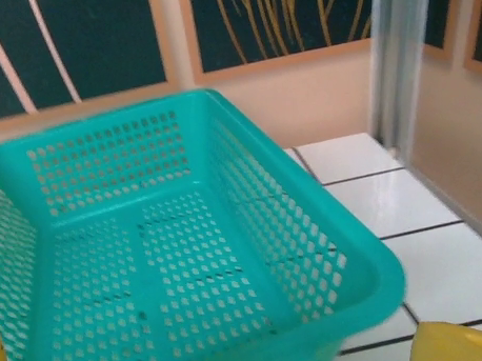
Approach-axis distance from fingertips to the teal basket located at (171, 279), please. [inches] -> It's 9.0 in.
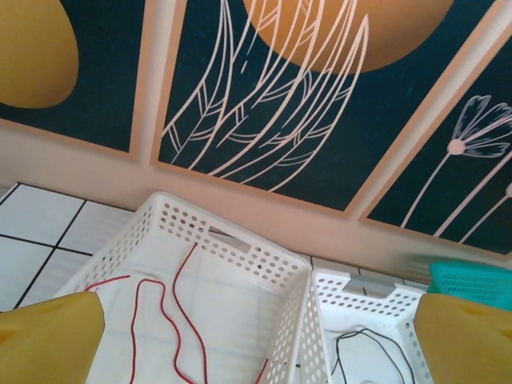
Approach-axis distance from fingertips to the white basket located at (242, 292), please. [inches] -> It's 11.4 in.
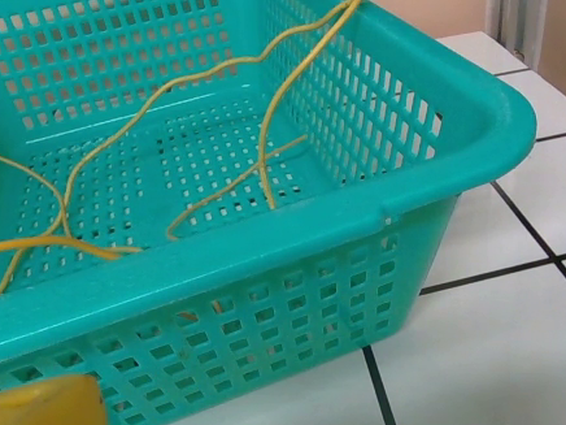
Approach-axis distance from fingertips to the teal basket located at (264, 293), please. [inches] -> It's 2.2 in.
